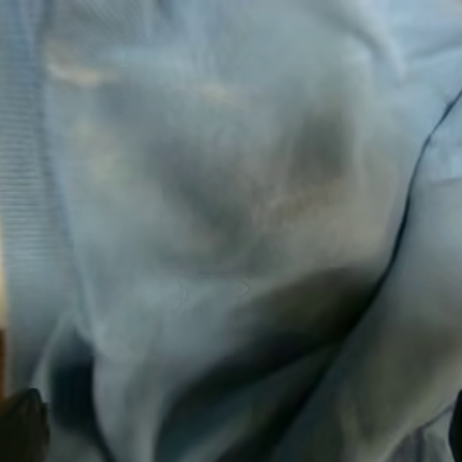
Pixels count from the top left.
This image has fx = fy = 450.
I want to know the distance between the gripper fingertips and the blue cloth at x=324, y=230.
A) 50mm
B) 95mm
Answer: A) 50mm
